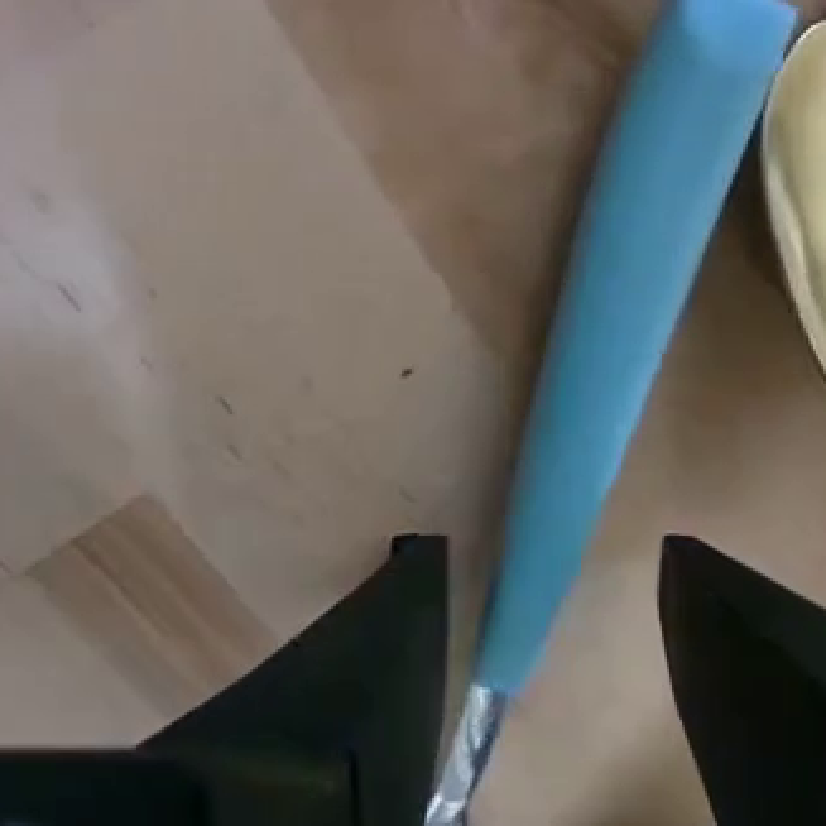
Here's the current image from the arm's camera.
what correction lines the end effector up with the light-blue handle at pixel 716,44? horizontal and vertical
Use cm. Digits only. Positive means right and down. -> [1.3, -6.4]
